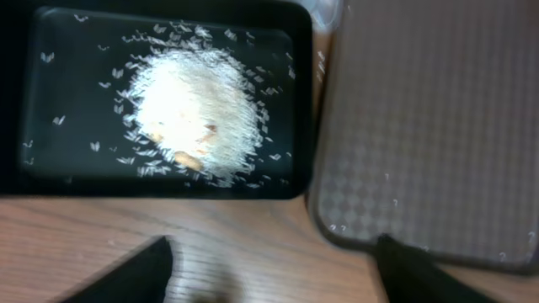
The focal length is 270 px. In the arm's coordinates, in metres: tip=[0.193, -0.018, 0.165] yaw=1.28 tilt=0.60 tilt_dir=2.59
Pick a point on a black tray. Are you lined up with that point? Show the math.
Black tray: at (56, 167)
Spot straight below the gripper: (239, 207)
Offset right in the picture ≈ -0.165 m
Offset up in the picture ≈ 0.036 m
Picture right, in the arm's axes = (cos(yaw), sin(yaw)) = (cos(1.28), sin(1.28)) = (0.287, 0.958)
Picture up, in the arm's axes = (-sin(yaw), cos(yaw)) = (-0.958, 0.287)
Move = offset right * picture right + offset up * picture up = -0.165 * (0.287, 0.958) + 0.036 * (-0.958, 0.287) = (-0.082, -0.148) m
Target = tip + move = (0.193, -0.018) + (-0.082, -0.148) = (0.111, -0.166) m
Distance to move = sqrt((-0.082)^2 + (-0.148)^2) = 0.169 m
Lined up (within 0.02 m)? 0.169 >= 0.02, so no
